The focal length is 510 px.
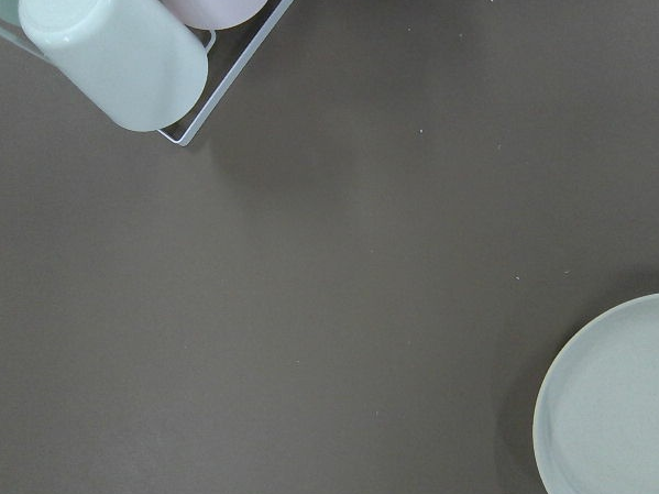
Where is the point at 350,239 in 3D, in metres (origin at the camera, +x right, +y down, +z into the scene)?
(0.016, -0.006, 0.397)

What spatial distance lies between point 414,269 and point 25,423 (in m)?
0.343

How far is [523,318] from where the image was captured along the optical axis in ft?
1.269

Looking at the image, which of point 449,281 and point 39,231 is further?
point 39,231

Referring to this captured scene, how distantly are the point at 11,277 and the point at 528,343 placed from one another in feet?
1.369

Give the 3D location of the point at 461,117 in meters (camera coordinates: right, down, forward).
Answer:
(0.100, -0.098, 0.387)

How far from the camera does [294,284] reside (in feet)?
1.318

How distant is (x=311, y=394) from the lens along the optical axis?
40.2 cm

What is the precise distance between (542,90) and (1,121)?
43.1 cm

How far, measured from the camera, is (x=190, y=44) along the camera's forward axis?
30.3 cm

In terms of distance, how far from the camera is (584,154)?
0.379 m

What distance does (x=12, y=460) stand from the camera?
1.397 feet

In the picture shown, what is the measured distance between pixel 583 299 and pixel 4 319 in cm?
46.2

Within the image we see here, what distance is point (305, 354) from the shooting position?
40.2 cm

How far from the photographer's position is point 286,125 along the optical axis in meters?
0.400

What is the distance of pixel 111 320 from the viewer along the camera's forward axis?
41.6 cm

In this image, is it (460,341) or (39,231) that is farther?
(39,231)

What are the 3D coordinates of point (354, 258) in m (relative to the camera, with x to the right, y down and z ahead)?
(0.020, 0.009, 0.397)

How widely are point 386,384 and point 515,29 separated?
0.941 ft

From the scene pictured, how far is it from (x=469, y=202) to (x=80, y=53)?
273mm
